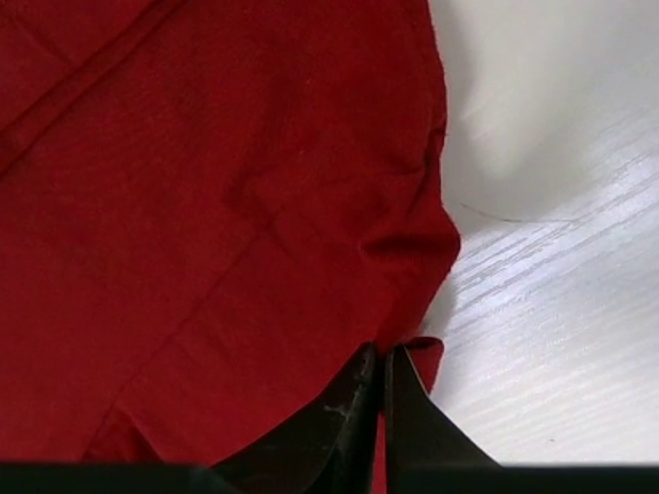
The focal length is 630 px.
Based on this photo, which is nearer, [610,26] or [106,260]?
[610,26]

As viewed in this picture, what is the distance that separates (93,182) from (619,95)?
0.134 meters

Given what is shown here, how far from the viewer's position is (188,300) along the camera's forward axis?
18.7cm

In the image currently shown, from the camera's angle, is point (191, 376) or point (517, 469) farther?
point (191, 376)

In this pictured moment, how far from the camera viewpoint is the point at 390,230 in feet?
0.506

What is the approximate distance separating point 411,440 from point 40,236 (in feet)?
0.481

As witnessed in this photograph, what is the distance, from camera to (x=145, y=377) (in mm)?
208

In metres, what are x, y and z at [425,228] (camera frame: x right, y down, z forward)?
(0.024, -0.004, 0.152)

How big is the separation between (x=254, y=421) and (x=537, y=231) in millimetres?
111

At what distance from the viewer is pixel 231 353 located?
192mm

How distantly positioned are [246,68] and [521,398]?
0.116 meters

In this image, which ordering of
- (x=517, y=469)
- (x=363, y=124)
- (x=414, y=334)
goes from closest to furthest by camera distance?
1. (x=517, y=469)
2. (x=363, y=124)
3. (x=414, y=334)

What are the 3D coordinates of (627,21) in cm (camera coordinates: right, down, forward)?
(5.9, -4.5, 12.0)

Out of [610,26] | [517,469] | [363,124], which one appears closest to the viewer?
[517,469]

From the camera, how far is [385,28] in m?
0.134

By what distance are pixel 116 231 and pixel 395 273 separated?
0.080m

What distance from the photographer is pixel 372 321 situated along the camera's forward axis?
17.0cm

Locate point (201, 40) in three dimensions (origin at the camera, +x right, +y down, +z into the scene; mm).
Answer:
(-28, -46, 148)

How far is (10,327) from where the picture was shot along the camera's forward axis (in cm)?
21.9

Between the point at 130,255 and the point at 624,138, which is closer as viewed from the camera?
the point at 624,138

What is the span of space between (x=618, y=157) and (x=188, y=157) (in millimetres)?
103

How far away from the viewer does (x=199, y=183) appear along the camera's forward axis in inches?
6.57

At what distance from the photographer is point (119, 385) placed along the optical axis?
0.703 feet
